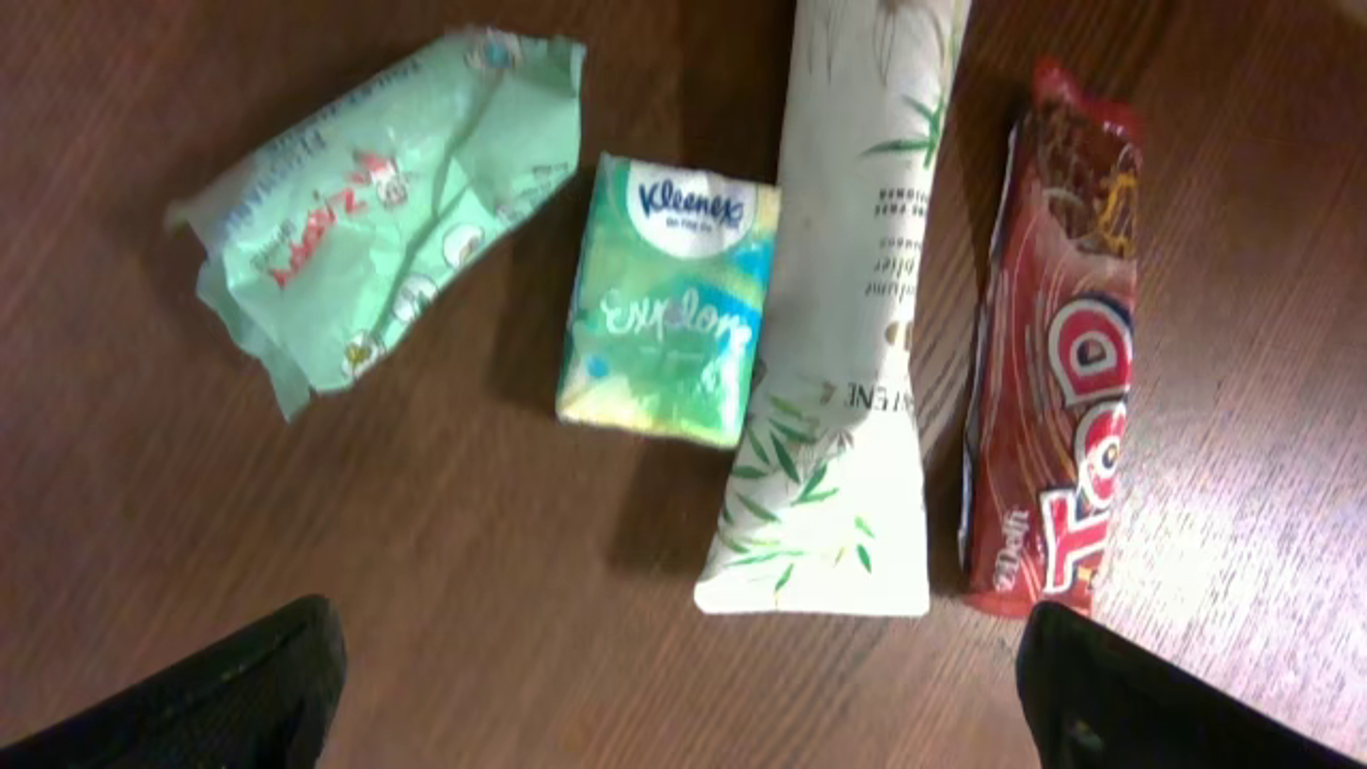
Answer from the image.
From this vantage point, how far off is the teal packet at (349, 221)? around 163mm
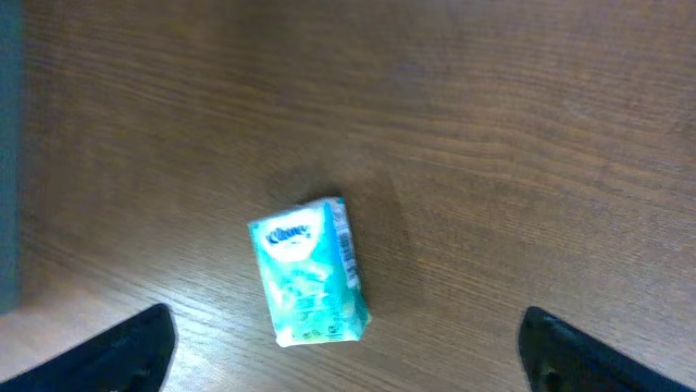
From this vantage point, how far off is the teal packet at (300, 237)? around 189mm
